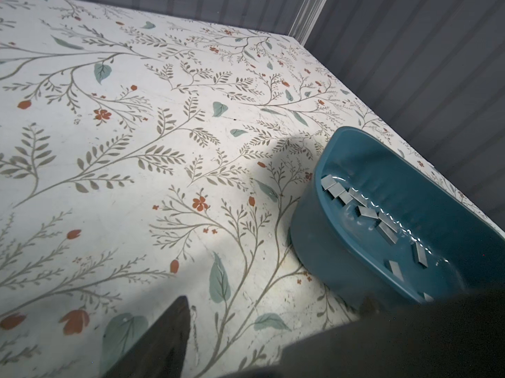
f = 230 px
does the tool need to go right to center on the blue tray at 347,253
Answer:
Yep
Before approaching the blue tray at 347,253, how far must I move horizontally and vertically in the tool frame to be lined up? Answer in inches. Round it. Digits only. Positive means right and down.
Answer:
(2, 1)
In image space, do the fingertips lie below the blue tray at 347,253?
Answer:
Yep
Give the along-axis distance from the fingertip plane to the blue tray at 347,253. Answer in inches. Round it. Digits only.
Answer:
2
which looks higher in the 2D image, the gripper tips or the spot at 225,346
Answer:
The gripper tips
